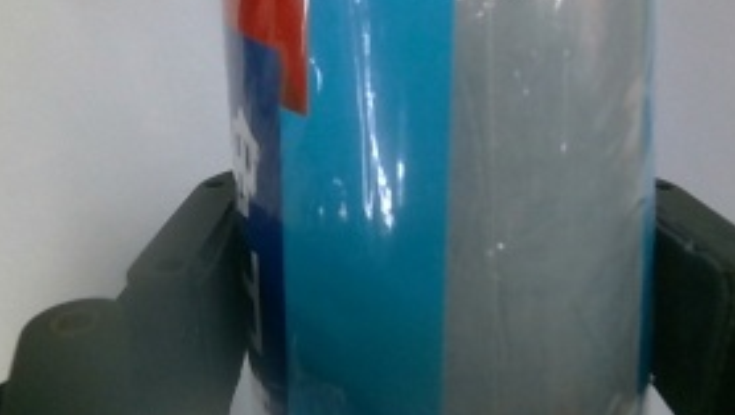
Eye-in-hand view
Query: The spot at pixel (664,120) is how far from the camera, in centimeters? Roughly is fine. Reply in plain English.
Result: The camera is separated from the spot at pixel (664,120) by 18 cm.
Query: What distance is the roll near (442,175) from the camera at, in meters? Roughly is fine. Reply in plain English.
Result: The depth of the roll near (442,175) is 0.07 m.
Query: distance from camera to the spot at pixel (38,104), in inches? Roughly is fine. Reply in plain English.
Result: Measured from the camera, the spot at pixel (38,104) is 8 in away.
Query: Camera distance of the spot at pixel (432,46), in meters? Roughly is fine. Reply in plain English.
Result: Seen from the camera, the spot at pixel (432,46) lies at a depth of 0.06 m.
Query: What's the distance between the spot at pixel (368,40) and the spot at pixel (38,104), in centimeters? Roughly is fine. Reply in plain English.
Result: The vector from the spot at pixel (368,40) to the spot at pixel (38,104) has a length of 18 cm.
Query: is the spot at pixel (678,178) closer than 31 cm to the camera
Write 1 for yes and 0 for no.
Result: 1
